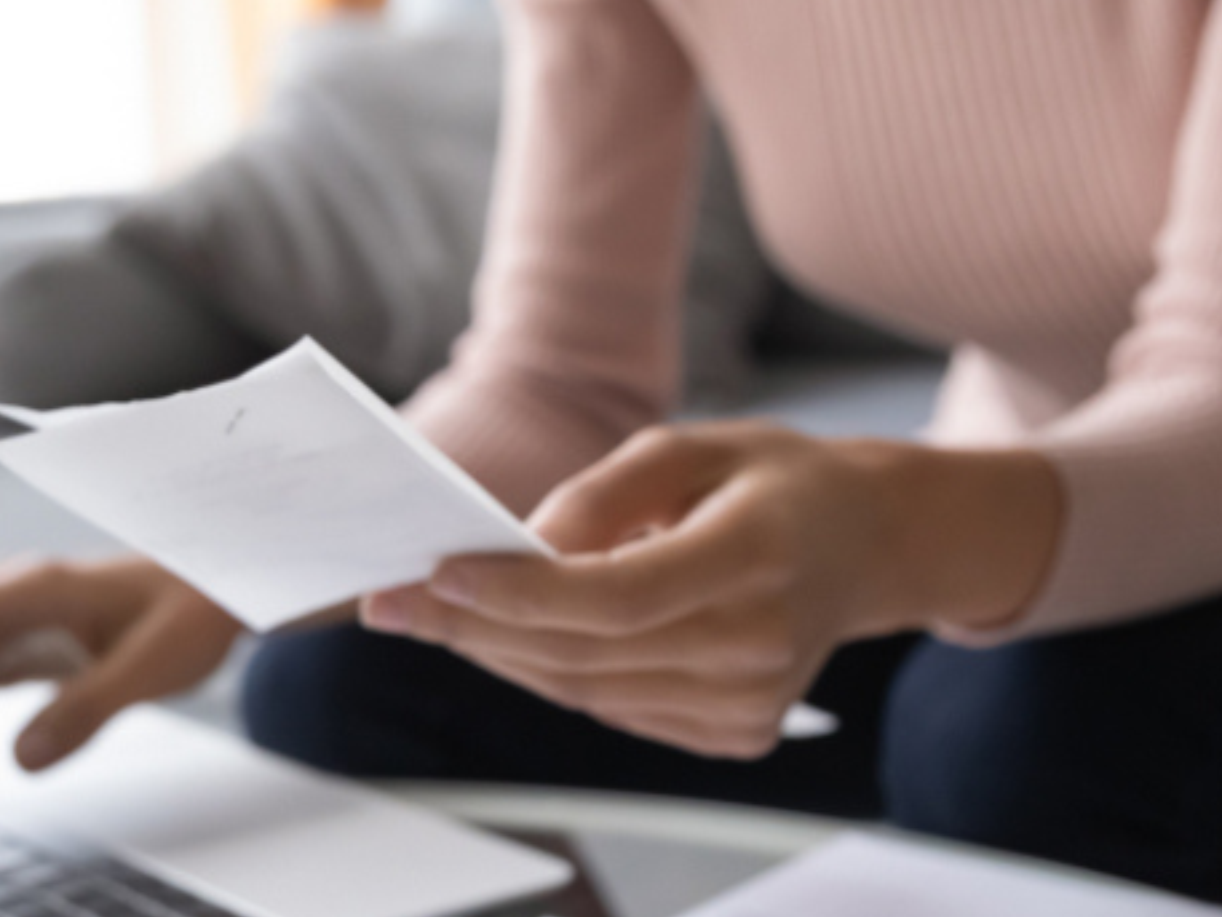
The picture puts the black trousers at a depth of 1.03 m.
